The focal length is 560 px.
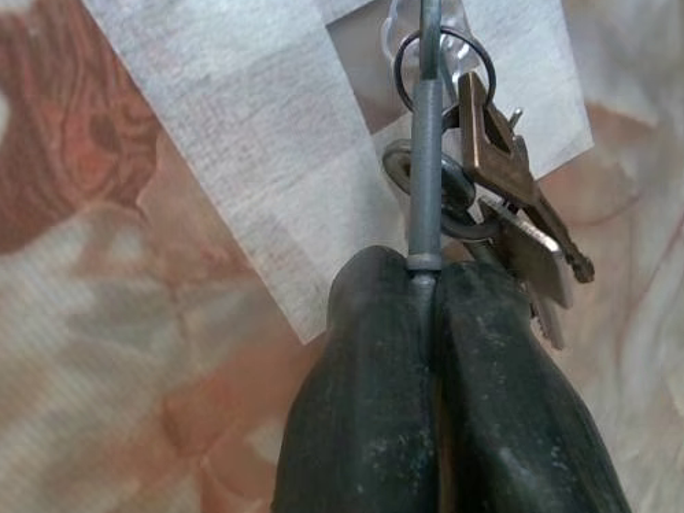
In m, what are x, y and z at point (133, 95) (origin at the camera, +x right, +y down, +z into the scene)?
(-0.034, -0.026, 0.093)

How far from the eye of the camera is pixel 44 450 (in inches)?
3.87

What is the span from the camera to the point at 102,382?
10.1cm

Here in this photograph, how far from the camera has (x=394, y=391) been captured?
0.063m

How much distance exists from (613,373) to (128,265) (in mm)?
170

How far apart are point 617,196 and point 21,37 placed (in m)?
0.158

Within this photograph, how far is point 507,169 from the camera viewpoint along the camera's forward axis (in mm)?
110

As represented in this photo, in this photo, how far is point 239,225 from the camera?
10.7cm

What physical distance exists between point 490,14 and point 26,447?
0.409 feet

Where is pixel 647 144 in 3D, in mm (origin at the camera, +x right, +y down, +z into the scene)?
(97, -36, 170)

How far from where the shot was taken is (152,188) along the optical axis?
9.8cm

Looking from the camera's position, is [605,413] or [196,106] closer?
[196,106]

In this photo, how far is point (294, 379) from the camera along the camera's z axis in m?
0.122

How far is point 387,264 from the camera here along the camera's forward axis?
0.335ft

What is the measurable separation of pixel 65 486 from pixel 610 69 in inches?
6.39

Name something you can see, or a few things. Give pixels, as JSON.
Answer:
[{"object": "clear hook", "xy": [403, 22]}, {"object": "large grey key ring", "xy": [491, 56]}]

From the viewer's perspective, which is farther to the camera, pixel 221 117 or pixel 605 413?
pixel 605 413

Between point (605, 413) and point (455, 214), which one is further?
point (605, 413)
